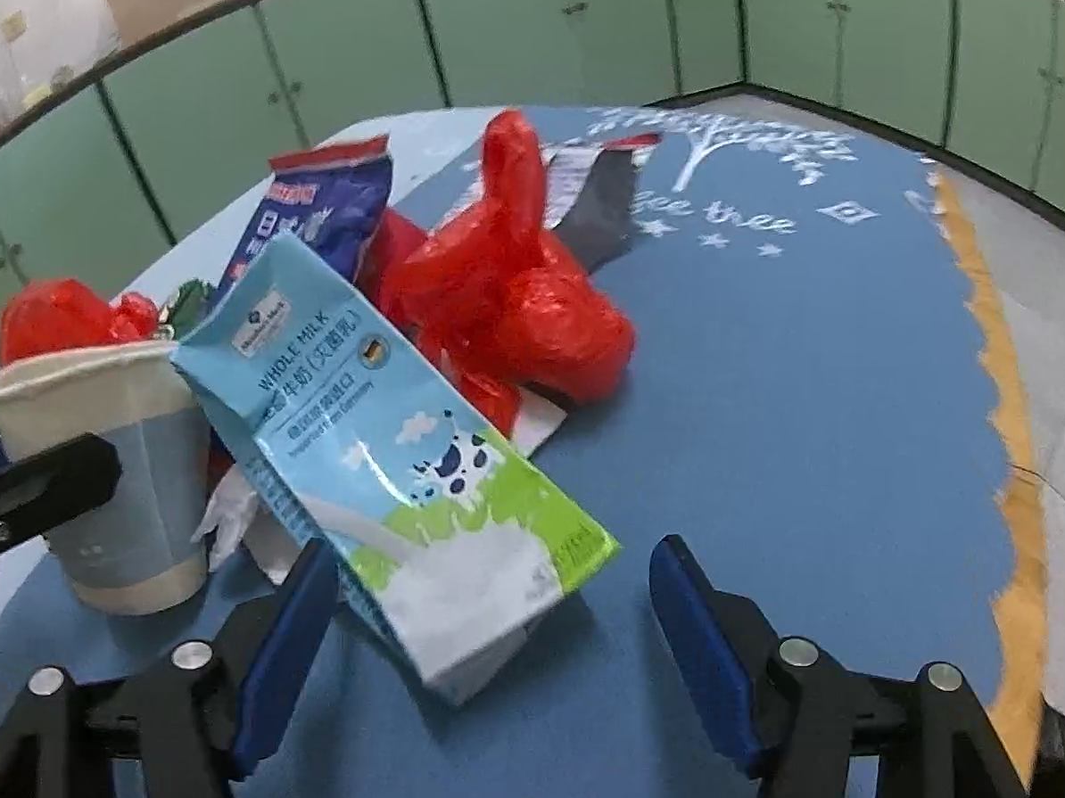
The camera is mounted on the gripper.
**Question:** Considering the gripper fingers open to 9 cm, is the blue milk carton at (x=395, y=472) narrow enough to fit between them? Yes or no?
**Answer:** Yes

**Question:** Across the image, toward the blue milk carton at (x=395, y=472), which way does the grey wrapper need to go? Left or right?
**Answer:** Left

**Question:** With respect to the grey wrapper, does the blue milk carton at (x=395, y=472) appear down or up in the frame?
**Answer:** Down

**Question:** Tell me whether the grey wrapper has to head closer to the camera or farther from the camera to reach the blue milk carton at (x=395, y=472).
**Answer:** Closer

